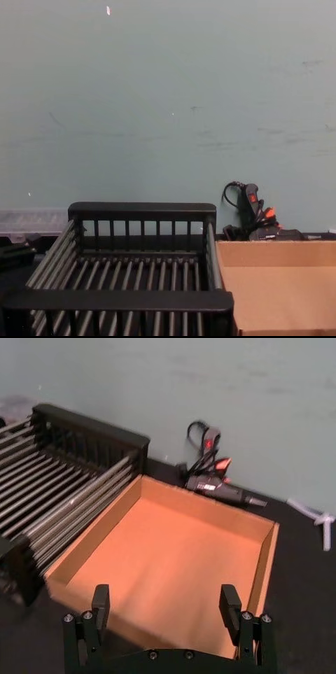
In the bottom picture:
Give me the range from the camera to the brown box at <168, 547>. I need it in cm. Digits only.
35.7
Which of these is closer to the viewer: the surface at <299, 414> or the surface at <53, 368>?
surface at <299, 414>
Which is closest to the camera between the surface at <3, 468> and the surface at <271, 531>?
surface at <271, 531>
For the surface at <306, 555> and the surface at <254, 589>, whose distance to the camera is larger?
surface at <306, 555>
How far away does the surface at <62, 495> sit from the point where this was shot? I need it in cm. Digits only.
39.6
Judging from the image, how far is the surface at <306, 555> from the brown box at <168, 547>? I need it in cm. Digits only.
18.5
